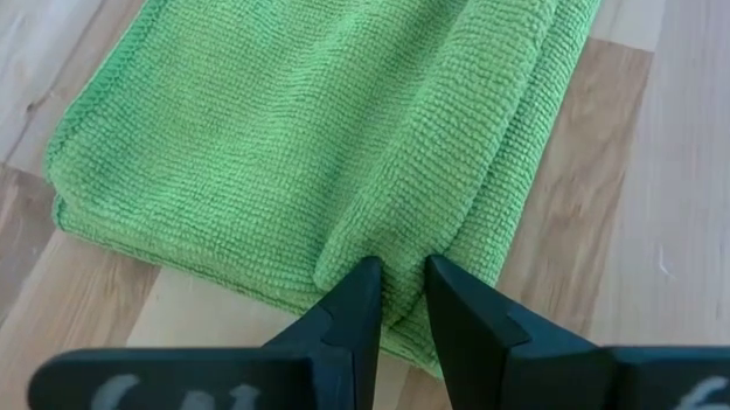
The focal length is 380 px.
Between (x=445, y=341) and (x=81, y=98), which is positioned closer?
(x=445, y=341)

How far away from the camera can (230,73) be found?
13.8 centimetres

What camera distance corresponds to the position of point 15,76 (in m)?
0.150

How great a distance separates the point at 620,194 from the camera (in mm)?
123

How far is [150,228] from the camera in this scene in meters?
0.119

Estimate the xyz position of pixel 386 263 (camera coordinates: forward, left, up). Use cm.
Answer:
(10.7, -0.6, -1.6)

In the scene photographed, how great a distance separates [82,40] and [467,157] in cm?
16.0

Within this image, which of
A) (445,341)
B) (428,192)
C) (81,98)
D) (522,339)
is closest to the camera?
(522,339)

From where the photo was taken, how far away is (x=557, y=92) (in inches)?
4.81

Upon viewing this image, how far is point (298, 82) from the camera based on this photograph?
0.132 metres

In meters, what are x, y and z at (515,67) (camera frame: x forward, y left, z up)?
(0.112, -0.045, 0.041)

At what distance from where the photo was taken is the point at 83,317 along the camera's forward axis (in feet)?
0.407

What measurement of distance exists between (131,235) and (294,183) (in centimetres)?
5.5

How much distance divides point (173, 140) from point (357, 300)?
0.319 ft

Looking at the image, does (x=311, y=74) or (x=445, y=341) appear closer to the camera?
(x=445, y=341)

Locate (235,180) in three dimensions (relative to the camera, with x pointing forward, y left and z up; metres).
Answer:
(0.123, 0.042, 0.008)

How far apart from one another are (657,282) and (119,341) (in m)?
0.171

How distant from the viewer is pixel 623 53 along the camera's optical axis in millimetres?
135

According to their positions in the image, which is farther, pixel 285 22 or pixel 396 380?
pixel 285 22

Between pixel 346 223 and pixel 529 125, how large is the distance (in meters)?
0.065

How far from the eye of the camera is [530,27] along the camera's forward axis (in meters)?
0.114

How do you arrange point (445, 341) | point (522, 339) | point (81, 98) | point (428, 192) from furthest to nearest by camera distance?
1. point (81, 98)
2. point (428, 192)
3. point (445, 341)
4. point (522, 339)
